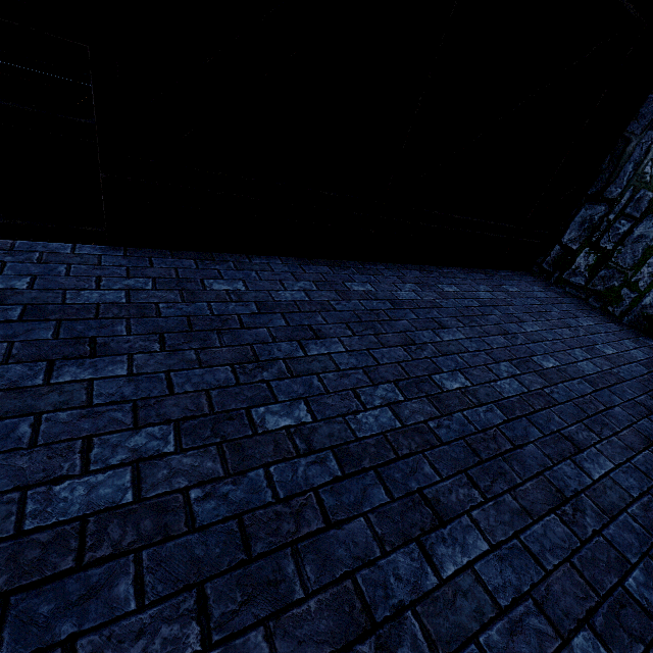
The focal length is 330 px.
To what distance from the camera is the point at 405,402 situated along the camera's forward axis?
7.59ft

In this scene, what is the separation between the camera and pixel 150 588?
115 centimetres

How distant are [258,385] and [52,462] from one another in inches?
40.2

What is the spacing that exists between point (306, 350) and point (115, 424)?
129cm

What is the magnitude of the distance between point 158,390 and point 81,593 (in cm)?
92

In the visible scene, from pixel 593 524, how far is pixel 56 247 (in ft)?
14.0

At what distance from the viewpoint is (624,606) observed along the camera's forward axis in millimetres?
1559

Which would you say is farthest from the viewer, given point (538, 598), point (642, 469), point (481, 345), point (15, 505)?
point (481, 345)

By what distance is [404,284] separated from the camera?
413 cm

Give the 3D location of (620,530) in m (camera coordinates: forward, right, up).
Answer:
(1.92, 1.73, -1.20)

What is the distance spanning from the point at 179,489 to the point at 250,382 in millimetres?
746

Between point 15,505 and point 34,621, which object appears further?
point 15,505

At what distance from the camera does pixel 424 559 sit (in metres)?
1.48

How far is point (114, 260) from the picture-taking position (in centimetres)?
277

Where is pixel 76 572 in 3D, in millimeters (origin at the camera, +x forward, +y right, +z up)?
(1130, -867, -853)

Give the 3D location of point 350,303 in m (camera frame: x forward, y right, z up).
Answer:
(3.30, 0.24, 0.23)

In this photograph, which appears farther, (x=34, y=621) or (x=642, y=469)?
(x=642, y=469)

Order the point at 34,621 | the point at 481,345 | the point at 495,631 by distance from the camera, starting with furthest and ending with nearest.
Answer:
the point at 481,345 → the point at 495,631 → the point at 34,621

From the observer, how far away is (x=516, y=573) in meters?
1.54

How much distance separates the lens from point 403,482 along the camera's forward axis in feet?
5.84

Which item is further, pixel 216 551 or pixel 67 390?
pixel 67 390

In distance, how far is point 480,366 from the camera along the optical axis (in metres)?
2.99

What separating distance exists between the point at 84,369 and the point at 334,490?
4.94 ft
